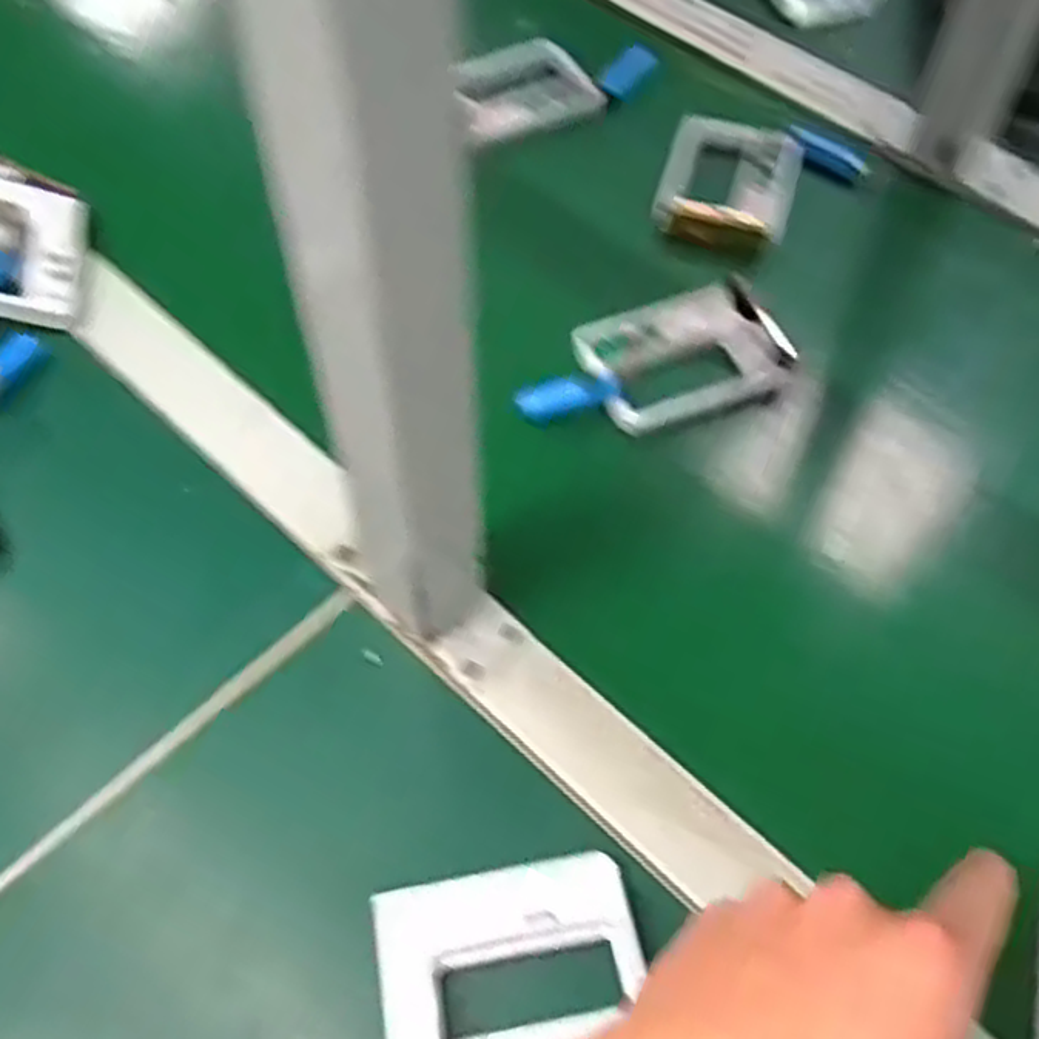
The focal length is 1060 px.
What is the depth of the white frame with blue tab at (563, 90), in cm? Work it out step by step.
Opposite edges: (461, 110), (653, 54)
Actual size ~ 12.9 cm
Apparent size = sqrt((653 - 461)**2 + (110 - 54)**2) = 200 px
Depth = focal length * actual size / apparent size = 1060 * 12.9 / 200 = 68.4 cm
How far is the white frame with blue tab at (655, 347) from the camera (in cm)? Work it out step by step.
Opposite edges: (520, 414), (781, 329)
Actual size ~ 14.6 cm
Apparent size = sqrt((781 - 520)**2 + (414 - 329)**2) = 274 px
Depth = focal length * actual size / apparent size = 1060 * 14.6 / 274 = 56.5 cm
